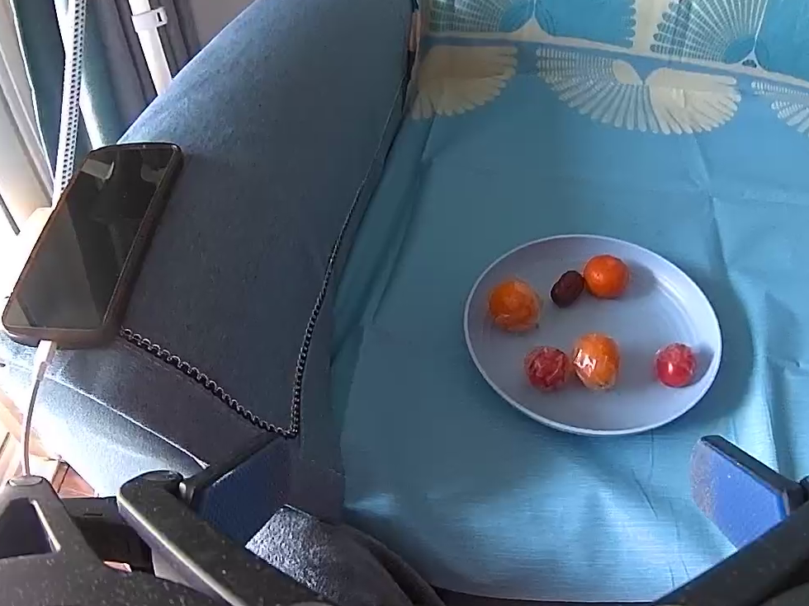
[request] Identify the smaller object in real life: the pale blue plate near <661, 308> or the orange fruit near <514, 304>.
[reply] the orange fruit
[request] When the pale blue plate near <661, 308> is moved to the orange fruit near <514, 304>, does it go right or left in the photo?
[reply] left
